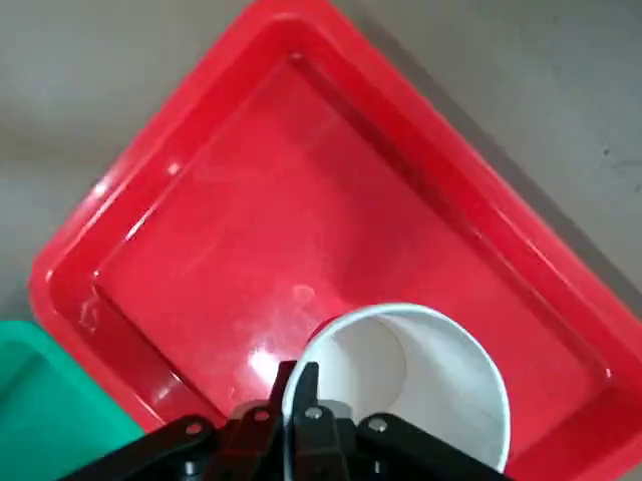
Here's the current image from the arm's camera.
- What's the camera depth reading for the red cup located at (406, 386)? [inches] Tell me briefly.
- Approximately 7.4 inches.
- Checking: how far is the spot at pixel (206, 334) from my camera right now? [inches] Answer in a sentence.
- Its depth is about 10.4 inches.
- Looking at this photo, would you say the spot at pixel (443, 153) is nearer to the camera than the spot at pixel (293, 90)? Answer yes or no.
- Yes
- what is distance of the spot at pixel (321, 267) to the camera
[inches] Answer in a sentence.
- The depth is 9.8 inches.
